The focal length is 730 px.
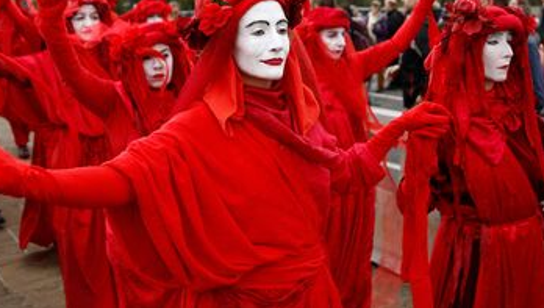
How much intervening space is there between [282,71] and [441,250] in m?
1.33

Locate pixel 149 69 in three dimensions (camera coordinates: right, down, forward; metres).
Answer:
(-0.65, -0.45, 3.93)

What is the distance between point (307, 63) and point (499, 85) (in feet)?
3.09

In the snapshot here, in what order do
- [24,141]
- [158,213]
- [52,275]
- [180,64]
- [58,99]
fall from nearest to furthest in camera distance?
[158,213] → [180,64] → [58,99] → [52,275] → [24,141]

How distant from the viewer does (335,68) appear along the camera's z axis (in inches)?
167

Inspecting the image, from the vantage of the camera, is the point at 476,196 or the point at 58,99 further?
the point at 58,99

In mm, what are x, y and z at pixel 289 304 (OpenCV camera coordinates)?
(59, 485, 2365)

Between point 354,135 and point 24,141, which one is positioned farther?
point 24,141

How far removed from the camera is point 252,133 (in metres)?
2.37

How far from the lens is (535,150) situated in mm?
3123

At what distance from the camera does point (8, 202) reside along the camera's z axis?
858cm

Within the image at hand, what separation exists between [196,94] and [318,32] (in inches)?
78.3

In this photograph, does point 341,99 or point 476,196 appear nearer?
point 476,196

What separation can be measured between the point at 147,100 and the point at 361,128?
48.5 inches

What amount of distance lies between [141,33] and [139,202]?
1.86 m

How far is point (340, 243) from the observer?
4.00 metres

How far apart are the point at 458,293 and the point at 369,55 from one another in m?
1.82

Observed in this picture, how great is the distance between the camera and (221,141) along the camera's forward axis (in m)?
2.32

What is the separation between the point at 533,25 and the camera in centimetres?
307

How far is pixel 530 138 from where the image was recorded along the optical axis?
3.12m

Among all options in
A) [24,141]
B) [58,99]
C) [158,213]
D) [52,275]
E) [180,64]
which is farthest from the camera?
[24,141]

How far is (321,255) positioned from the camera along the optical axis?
8.17 ft

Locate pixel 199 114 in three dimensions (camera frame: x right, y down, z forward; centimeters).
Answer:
(-23, -12, 234)
